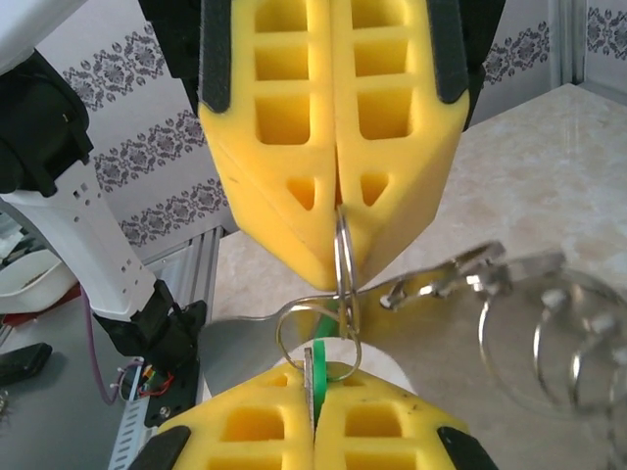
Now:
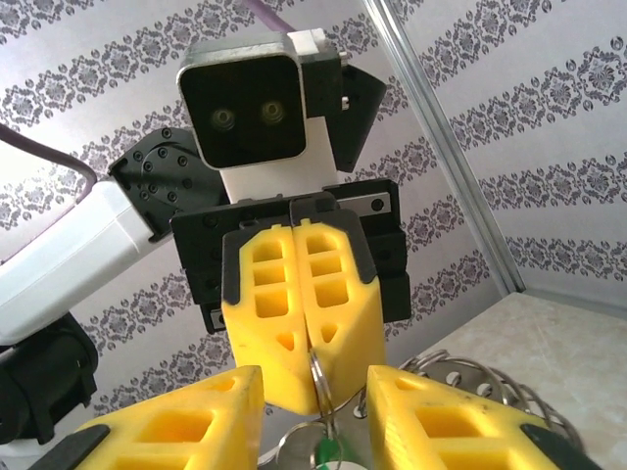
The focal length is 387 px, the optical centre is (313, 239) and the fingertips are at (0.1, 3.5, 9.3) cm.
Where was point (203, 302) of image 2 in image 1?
[184, 75]
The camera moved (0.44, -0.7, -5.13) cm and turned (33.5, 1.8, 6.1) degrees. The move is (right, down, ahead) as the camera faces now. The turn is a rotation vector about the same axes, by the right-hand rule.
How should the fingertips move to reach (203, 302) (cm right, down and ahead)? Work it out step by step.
In image 1: (184, 75)
Lens distortion: small
Corrected for the turn = (184, 75) rotated by (-33.5, -1.8, -6.1) degrees = (174, 325)
Shift in x = 174 - 203 = -29 px
Pixels from centre = 174 - 313 = -139 px
Depth = (focal length · move right - pixels from centre · move ahead) / shift = (387 · 0.44 - (-139) · (-5.13)) / (-29) = (170.28 - 713.07) / (-29) = -542.79 / (-29) = 18.7 cm
Right of the camera = (x - centre x) · depth / focal length = (203 - 313) · 18.7 / 387 = -5.3 cm
Down from the camera = (y - centre y) · depth / focal length = (302 - 239) · 18.7 / 387 = 3.0 cm
From the fingertips = (right, down, depth) - fingertips = (-5.3, 3.0, 18.7) - (0.1, 3.5, 9.3) = (-5.4, -0.5, 9.4) cm
Would the fingertips close on that exact spot? no
